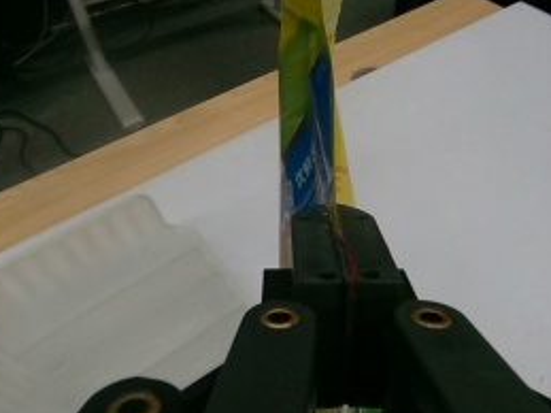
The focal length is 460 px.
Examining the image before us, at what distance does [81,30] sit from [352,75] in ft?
4.094

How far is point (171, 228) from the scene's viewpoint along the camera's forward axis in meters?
0.327

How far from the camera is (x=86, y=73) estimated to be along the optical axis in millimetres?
1670

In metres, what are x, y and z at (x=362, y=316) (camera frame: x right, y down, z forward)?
(0.015, 0.019, 0.081)

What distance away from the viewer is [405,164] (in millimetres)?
425

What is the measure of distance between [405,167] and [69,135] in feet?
4.317

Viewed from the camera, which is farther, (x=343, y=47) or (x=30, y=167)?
(x=30, y=167)

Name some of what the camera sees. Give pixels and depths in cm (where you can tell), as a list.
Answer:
- tray (77, 314): 31.5 cm
- pouch (313, 122)

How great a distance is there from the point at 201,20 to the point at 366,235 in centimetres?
192.0

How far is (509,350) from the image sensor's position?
312 millimetres

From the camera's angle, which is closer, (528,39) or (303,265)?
(303,265)

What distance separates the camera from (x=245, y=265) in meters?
0.367

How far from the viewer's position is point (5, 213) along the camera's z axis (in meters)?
0.441

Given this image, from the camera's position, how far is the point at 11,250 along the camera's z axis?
38.2 cm

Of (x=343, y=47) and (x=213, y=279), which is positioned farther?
(x=343, y=47)

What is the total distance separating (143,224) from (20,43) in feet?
5.655

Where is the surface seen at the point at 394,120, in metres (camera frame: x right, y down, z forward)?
(0.120, -0.086, 0.464)

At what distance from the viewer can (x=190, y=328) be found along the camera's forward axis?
13.02 inches
